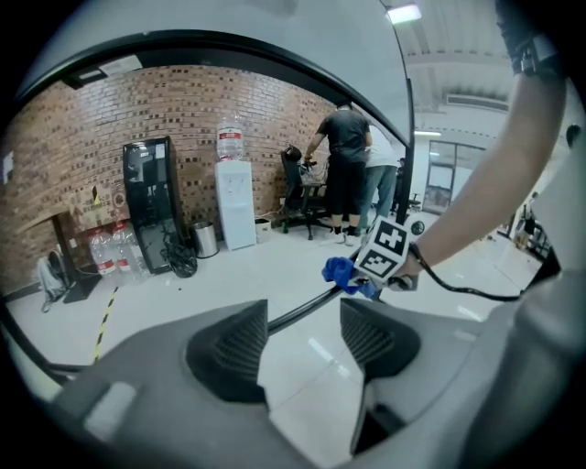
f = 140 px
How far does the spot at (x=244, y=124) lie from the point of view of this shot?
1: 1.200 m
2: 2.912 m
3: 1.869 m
1
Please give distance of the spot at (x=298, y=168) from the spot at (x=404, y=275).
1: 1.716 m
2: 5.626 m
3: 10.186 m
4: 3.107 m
1
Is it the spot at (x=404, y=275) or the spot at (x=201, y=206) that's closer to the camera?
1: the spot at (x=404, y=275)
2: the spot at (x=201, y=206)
1
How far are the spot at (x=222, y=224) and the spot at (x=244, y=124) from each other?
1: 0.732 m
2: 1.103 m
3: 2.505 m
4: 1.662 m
2
